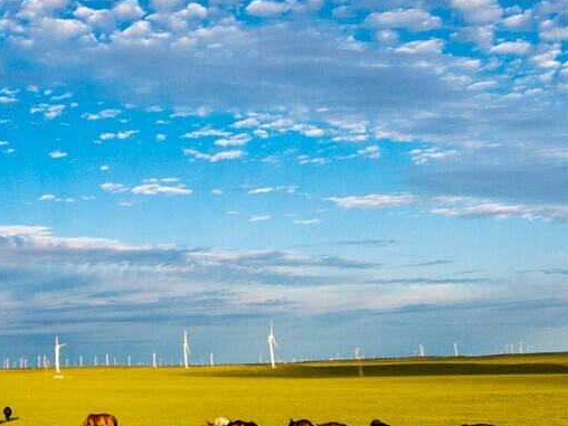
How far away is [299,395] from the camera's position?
78331 millimetres

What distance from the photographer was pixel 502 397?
215 ft

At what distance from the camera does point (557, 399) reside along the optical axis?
61.1m

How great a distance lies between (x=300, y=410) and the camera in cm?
5440

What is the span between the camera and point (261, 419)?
46.2 metres

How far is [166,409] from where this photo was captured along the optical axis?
182ft

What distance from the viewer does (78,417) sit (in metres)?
48.2

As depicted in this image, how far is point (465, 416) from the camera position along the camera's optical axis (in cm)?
4580

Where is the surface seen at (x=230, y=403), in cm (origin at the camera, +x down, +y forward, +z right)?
(1820, 6438, -504)

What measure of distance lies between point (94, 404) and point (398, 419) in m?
33.0

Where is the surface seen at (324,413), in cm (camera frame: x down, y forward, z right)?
(1542, 5173, 317)

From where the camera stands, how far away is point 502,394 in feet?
233

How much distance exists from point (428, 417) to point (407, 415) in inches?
104

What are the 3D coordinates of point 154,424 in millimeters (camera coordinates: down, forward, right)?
(13297, 42441, -8092)
